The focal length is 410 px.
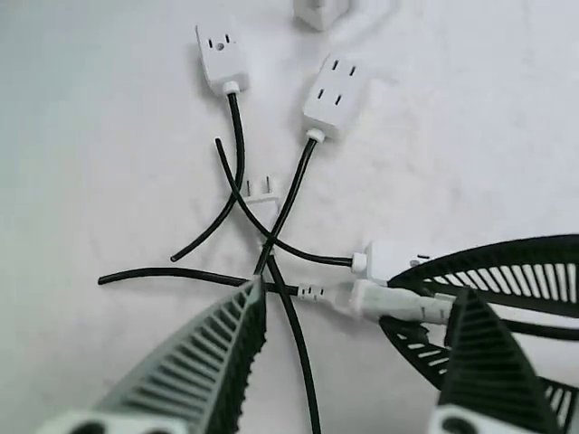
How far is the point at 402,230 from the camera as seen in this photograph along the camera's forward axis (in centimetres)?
22.9

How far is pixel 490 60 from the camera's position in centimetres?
24.7

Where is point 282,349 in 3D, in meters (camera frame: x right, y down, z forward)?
(-0.004, 0.071, 0.221)

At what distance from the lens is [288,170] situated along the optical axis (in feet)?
0.813

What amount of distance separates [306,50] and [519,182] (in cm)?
15.2

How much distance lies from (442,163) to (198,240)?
14.8cm

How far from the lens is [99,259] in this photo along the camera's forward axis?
0.251 meters

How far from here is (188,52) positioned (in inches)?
10.98

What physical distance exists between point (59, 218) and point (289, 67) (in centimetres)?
17.6

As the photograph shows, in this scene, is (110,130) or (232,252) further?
(110,130)

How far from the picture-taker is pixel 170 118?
269mm

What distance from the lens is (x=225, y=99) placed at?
266 mm

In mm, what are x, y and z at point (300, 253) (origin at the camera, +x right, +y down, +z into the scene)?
(6, 20, 225)

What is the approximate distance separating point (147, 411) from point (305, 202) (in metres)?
0.174

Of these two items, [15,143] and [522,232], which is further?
[15,143]

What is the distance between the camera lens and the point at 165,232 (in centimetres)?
24.9

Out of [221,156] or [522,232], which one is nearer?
[522,232]
